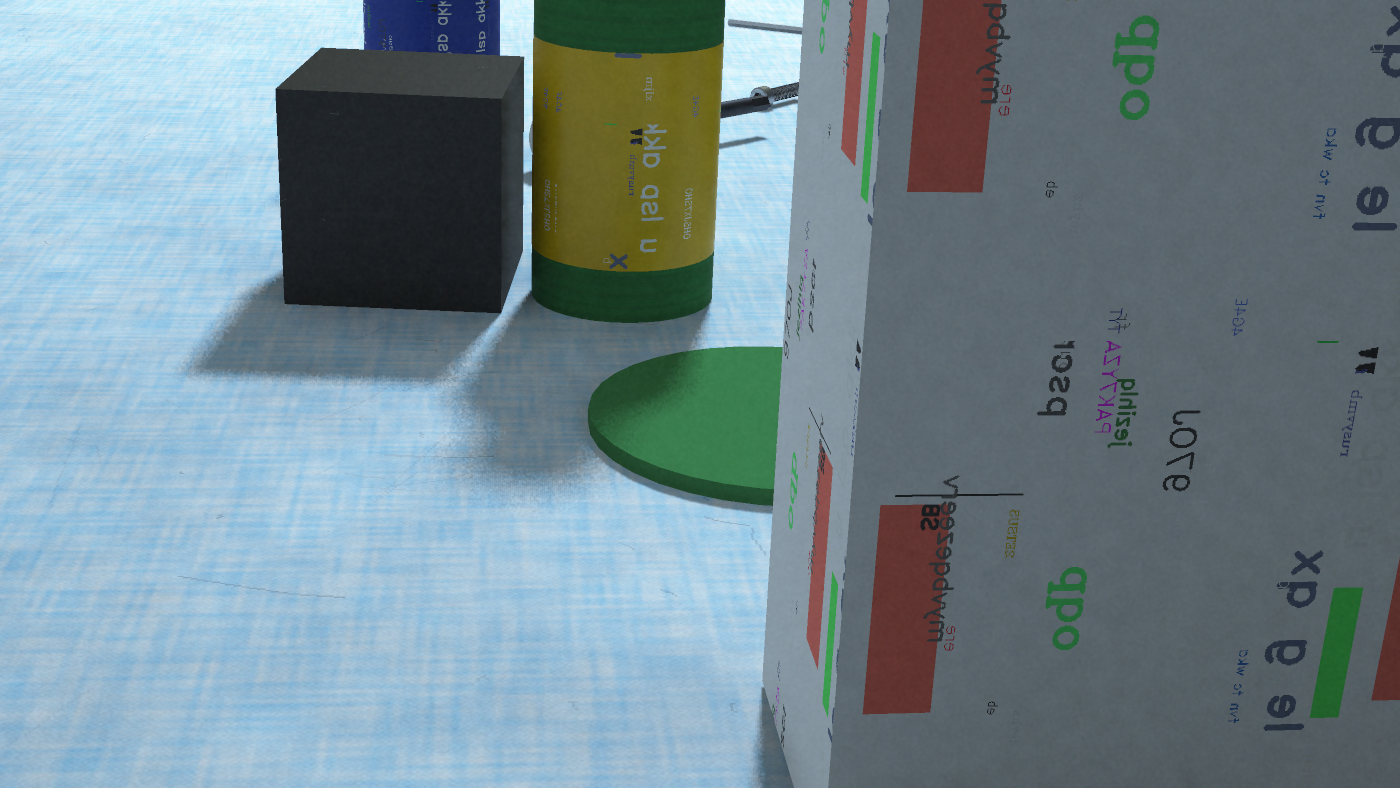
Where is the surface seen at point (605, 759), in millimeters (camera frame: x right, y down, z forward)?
(-16, 60, 301)

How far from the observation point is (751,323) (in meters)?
0.513

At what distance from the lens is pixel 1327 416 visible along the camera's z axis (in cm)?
25.4

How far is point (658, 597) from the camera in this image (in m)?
0.356

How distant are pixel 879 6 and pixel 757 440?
0.201 m

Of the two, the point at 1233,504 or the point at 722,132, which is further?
the point at 722,132

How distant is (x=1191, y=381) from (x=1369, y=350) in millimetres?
25

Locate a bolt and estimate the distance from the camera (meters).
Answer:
(777, 92), 0.781 meters

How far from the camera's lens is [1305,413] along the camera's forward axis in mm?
253

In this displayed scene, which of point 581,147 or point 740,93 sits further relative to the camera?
point 740,93

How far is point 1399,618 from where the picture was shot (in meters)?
0.267

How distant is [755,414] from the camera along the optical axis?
0.437 meters

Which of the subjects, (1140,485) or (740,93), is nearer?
(1140,485)

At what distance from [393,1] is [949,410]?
0.449m

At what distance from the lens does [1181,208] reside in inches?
9.44

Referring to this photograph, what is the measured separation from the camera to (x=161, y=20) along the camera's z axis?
2.996ft

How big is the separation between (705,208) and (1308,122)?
11.20 inches

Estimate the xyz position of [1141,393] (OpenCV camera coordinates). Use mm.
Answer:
(60, 0, 249)
